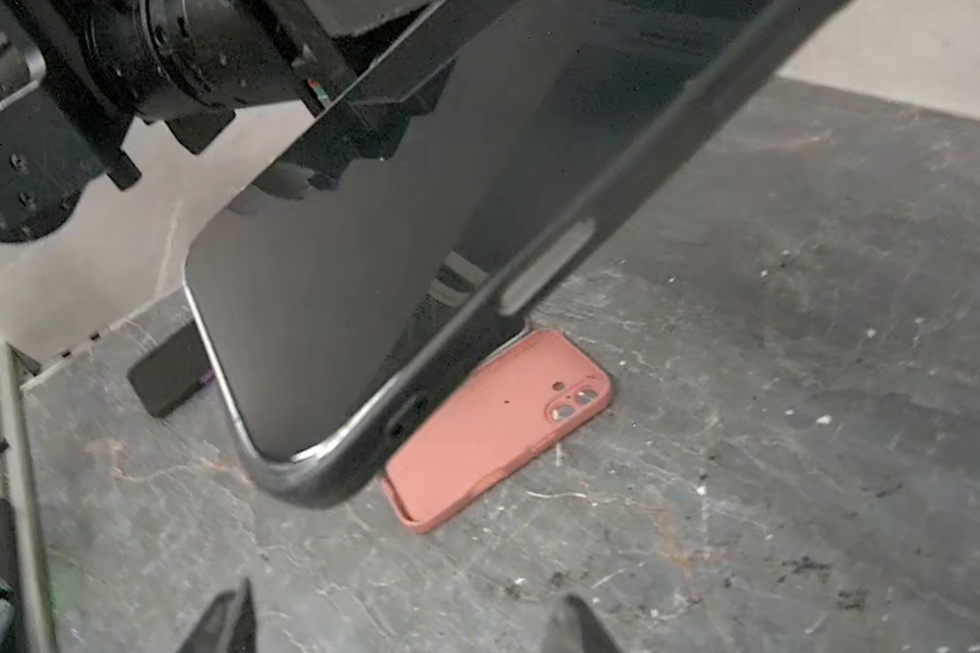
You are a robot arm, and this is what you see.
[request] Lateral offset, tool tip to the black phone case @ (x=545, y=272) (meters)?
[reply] right by 0.022 m
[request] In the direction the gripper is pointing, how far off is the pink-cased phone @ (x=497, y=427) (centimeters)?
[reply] 26.9 cm
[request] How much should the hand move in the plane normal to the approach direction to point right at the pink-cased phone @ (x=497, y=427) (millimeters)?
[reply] right by 64 mm, down by 206 mm
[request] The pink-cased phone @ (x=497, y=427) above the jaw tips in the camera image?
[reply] yes
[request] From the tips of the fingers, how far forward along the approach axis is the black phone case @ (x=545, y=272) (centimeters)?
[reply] 2.5 cm
